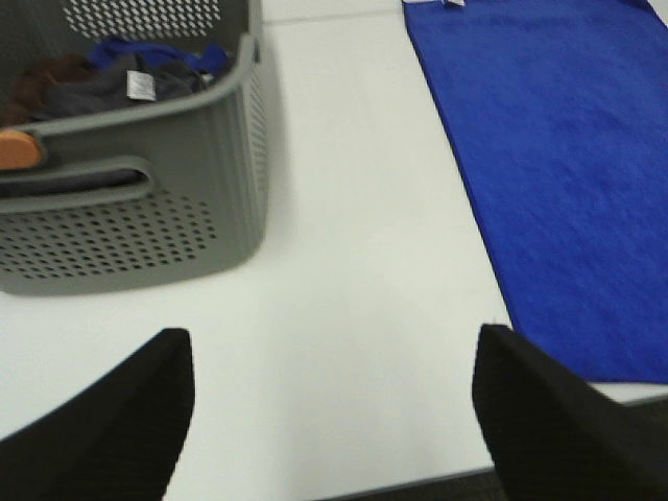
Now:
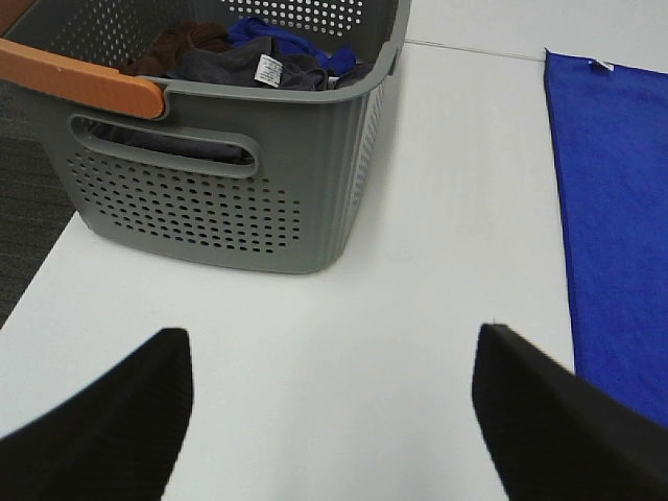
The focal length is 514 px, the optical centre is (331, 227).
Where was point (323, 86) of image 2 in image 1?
[198, 87]
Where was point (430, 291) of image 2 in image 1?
[355, 249]
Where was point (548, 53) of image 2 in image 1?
[404, 3]
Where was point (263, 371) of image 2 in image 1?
[221, 370]
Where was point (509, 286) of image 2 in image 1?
[423, 223]
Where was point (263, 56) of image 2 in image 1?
[130, 73]
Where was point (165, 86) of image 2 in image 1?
[34, 131]
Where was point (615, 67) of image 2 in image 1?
[465, 2]
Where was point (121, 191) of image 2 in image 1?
[21, 244]
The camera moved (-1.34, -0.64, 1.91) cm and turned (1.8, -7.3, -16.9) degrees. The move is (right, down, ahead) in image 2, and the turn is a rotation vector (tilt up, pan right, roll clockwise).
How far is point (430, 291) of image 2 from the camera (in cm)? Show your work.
Match in image 1: (355, 249)
Lens distortion: small
Corrected for the turn = (355, 249) rotated by (-1.8, 7.3, 16.9) degrees = (411, 281)
Shift in x = 411 - 430 = -19 px
Pixels from centre = 411 - 331 = 80 px
Depth = (focal length × move right - pixels from centre × move ahead) / shift = (514 × (-1.34) - 80 × 1.91) / (-19) = (-688.76 - 152.8) / (-19) = -841.56 / (-19) = 44.3 cm
